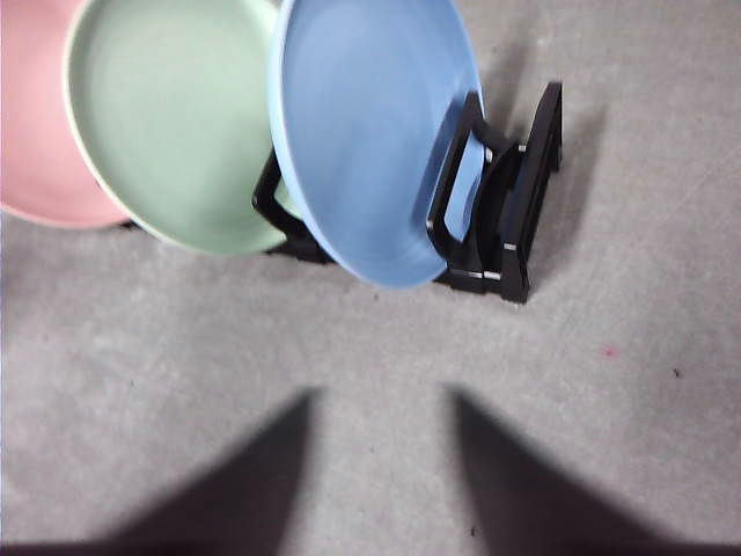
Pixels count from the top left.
From the current fingertip position, the blue plate located at <371, 129> is reached by moving 0.6 cm left, 4.1 cm up and 22.2 cm forward.
